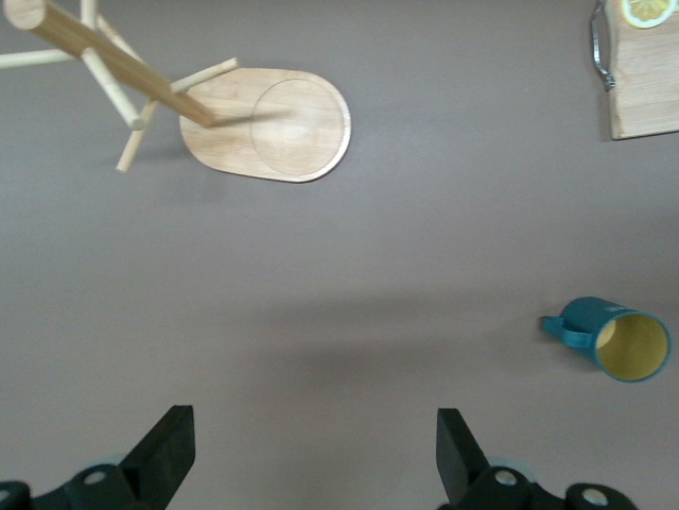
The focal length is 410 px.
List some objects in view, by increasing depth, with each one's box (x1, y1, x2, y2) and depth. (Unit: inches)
- wooden cutting board: [605, 0, 679, 139]; 19.0 in
- blue mug: [542, 296, 672, 382]; 20.3 in
- wooden mug tree: [0, 0, 351, 183]; 20.5 in

